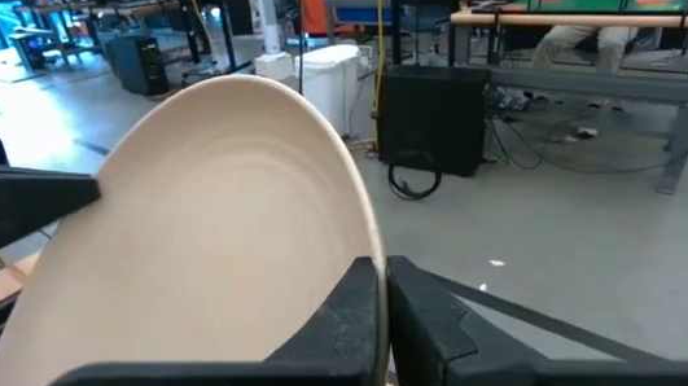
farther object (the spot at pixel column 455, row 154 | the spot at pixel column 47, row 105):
The spot at pixel column 47, row 105
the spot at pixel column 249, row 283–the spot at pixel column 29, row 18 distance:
6.8m
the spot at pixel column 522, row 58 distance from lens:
2.9m
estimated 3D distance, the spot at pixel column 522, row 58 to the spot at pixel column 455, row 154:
1.1m
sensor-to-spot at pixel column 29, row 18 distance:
5.3m
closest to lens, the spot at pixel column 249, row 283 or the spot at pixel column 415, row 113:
The spot at pixel column 249, row 283
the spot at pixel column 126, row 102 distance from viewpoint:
4.3m
